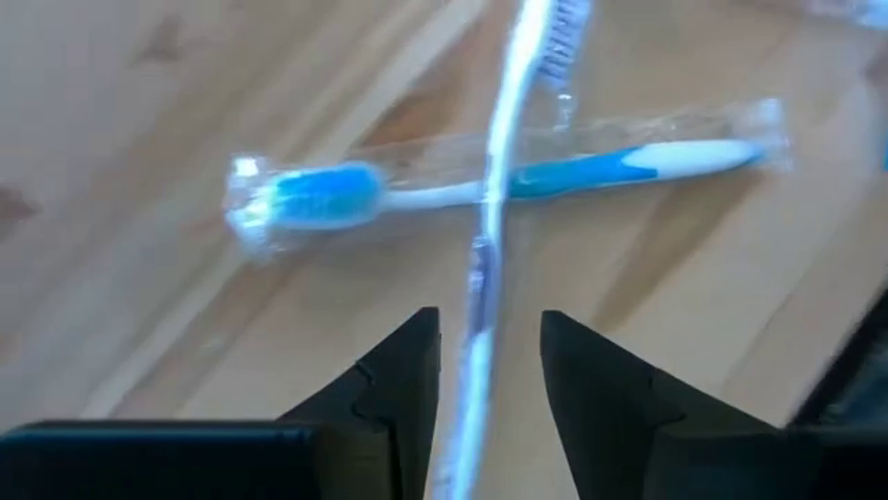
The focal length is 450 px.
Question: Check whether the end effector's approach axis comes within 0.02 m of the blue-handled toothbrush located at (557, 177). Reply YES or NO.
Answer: NO

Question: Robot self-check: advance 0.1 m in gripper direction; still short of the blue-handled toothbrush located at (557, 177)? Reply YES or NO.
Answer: NO

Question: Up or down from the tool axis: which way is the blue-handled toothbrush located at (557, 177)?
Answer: up

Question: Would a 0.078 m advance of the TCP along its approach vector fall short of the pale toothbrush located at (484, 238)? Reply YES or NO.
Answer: NO

